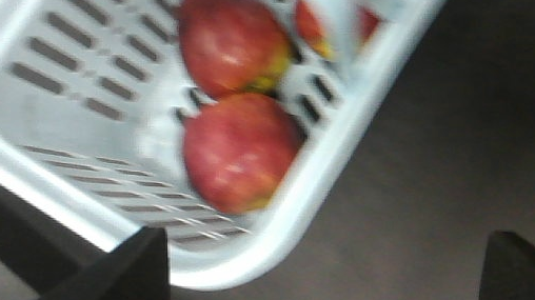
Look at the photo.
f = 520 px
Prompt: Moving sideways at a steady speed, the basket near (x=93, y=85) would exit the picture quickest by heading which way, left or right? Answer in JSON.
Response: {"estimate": "left"}

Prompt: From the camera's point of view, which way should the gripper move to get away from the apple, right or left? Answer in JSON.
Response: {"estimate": "right"}

